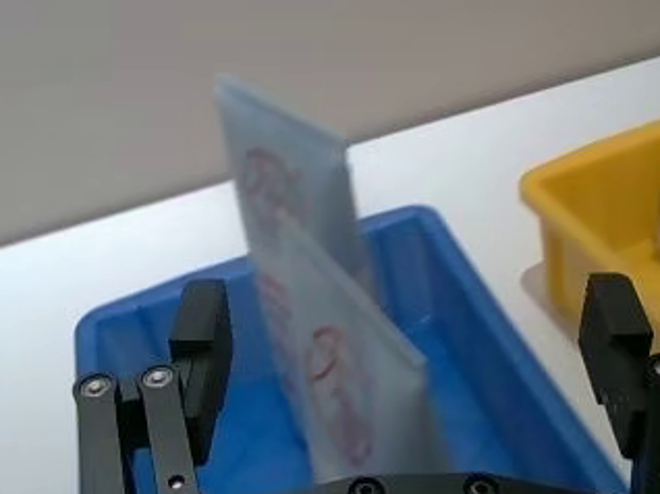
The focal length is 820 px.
Tell me the distance from the camera to the spot at pixel (88, 227). Report lengths in inches. Format: JSON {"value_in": 22.6}
What is the depth value of the spot at pixel (573, 262) in inches? Format: JSON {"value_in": 15.7}
Looking at this photo, is the spot at pixel (42, 418) farther from the camera than the spot at pixel (575, 75)? Format: JSON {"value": false}
